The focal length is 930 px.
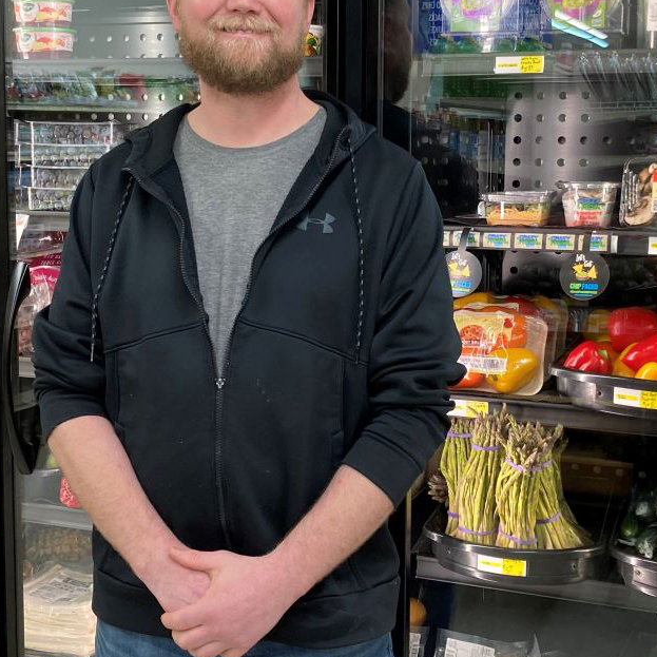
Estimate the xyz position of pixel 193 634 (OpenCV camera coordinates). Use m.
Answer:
(-0.20, 0.46, 1.46)

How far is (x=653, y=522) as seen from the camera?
6.31ft

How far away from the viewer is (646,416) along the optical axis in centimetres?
180

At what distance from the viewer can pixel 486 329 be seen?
78.7 inches

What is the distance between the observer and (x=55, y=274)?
2.32m

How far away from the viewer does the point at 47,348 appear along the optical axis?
5.44 feet

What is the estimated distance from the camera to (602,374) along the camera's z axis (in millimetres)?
1849

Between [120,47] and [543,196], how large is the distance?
1299 millimetres

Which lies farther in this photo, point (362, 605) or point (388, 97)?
point (388, 97)

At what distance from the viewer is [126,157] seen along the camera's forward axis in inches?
66.2

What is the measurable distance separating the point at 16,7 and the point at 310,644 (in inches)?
63.5

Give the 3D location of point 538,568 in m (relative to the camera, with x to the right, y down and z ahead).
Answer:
(0.43, 0.49, 1.91)

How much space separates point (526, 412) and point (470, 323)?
0.24 m

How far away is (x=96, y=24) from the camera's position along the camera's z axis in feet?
8.48

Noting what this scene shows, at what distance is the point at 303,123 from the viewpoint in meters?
1.64

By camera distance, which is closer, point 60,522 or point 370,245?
point 370,245

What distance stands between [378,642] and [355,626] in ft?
0.35

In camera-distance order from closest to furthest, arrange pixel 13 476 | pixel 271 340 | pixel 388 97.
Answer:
pixel 271 340
pixel 388 97
pixel 13 476

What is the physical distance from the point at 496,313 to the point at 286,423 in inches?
26.7

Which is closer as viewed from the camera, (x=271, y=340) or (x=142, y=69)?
(x=271, y=340)

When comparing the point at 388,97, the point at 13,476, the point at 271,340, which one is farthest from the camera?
the point at 13,476

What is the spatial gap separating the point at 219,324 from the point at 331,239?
233 millimetres

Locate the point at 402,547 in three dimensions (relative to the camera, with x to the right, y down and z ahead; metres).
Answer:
(0.15, 0.45, 1.96)
